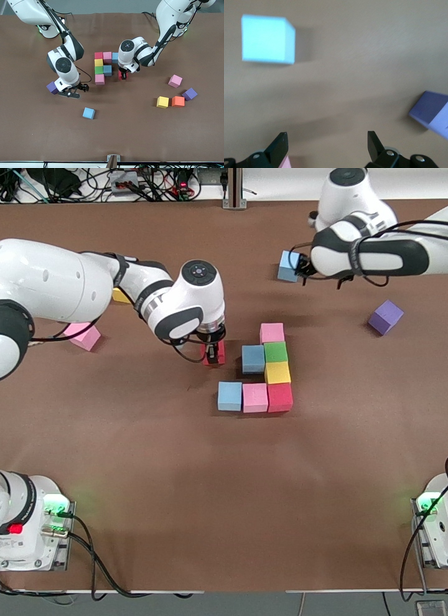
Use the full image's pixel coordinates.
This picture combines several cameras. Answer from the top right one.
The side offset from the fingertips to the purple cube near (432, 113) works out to 0.172 metres right.
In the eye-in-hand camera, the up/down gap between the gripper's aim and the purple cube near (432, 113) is 0.003 metres up.
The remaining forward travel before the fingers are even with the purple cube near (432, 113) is 0.061 metres.
